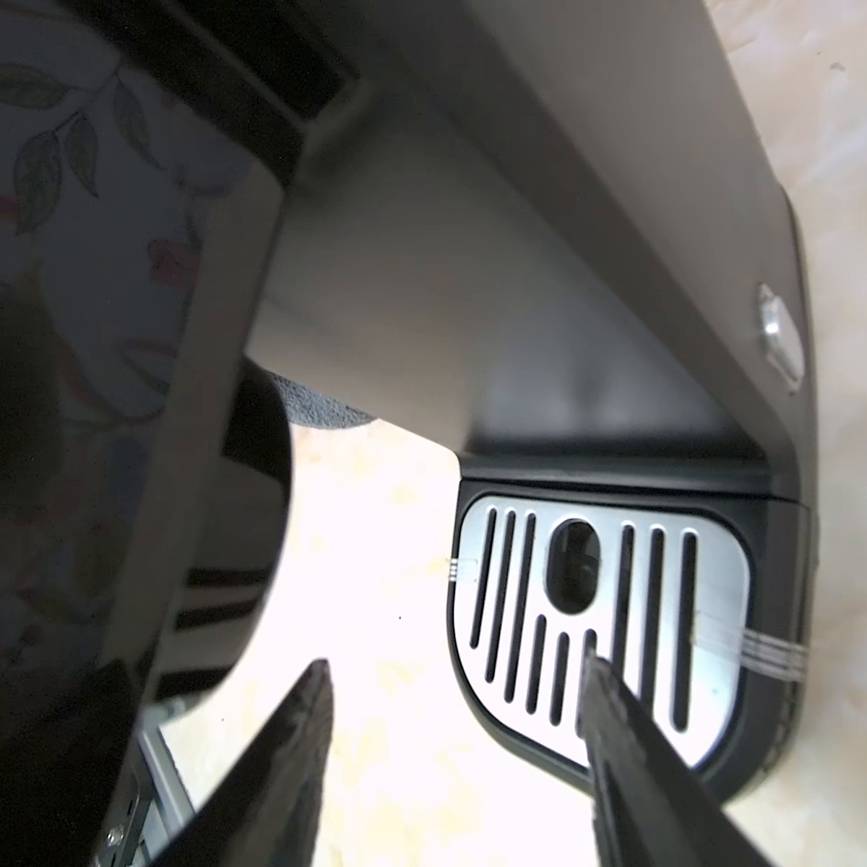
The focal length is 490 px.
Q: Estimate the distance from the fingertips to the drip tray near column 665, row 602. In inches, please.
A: My estimate: 3.0 inches.
